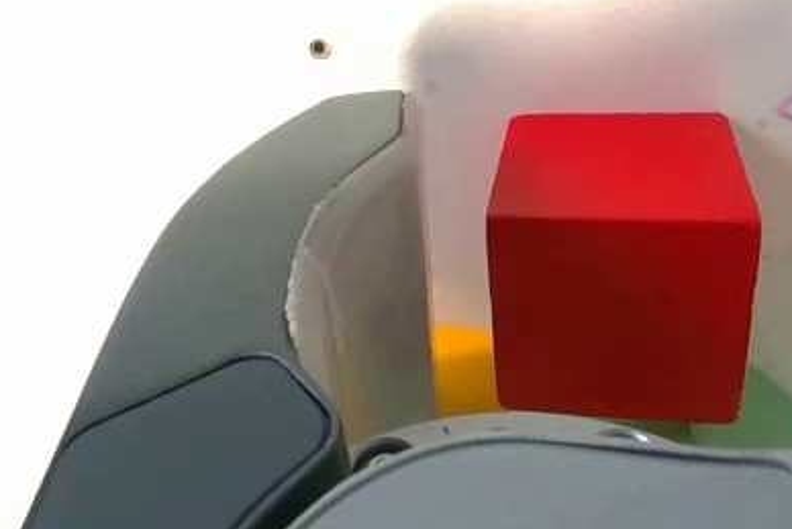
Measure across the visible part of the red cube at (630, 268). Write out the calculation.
Actual size ~ 4.0 cm
Endpoints: (488, 268), (756, 268)
Size in pixels = 756 - 488 = 268 px
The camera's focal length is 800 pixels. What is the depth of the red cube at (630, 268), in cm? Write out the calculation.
Depth = focal length * actual size / size in pixels = 800 * 4.0 / 268 = 11.9 cm
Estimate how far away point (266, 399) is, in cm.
7.0
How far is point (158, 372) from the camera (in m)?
0.07
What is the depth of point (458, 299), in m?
0.18
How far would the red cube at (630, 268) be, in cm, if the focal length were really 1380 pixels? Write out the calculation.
Depth = focal length * actual size / size in pixels = 1380 * 4.0 / 268 = 20.6 cm
